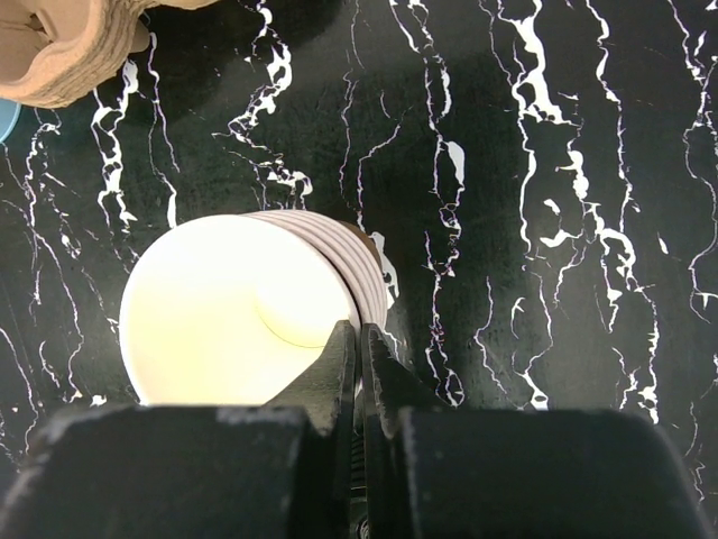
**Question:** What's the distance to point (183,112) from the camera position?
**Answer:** 0.294 meters.

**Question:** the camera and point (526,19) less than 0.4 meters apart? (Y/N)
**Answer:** Y.

